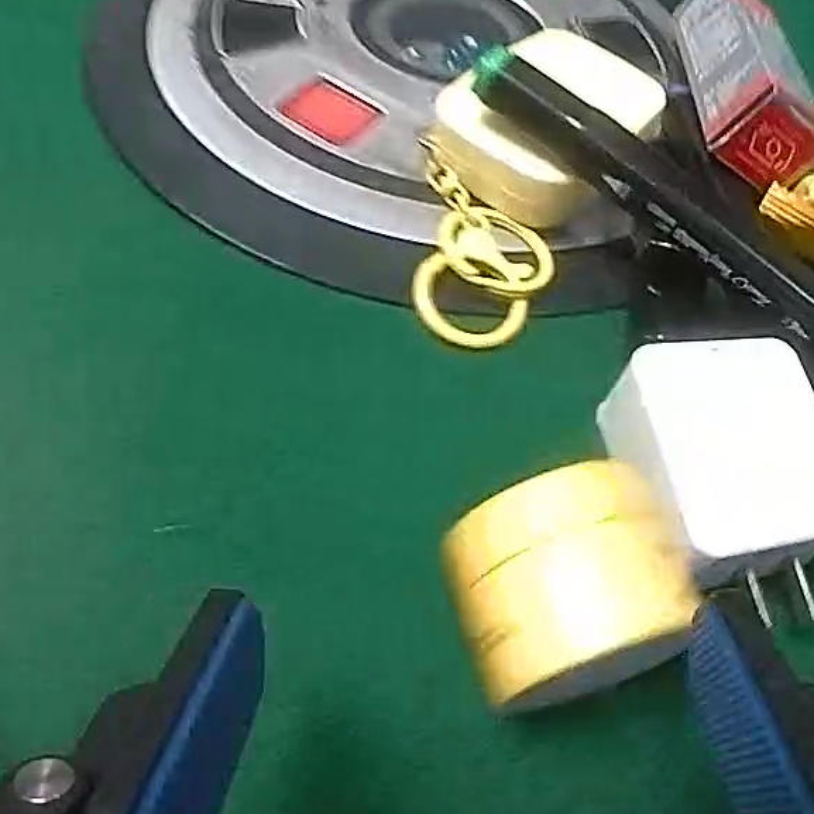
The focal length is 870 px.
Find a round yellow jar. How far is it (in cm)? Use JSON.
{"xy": [567, 587], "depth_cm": 13.4}
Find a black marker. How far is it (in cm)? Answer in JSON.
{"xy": [708, 234], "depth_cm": 19.8}
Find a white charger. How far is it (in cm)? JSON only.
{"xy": [730, 460], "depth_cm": 16.5}
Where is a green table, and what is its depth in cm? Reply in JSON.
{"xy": [31, 23], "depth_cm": 23.0}
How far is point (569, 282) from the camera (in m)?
0.22
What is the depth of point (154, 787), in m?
0.07
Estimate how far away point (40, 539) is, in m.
0.15
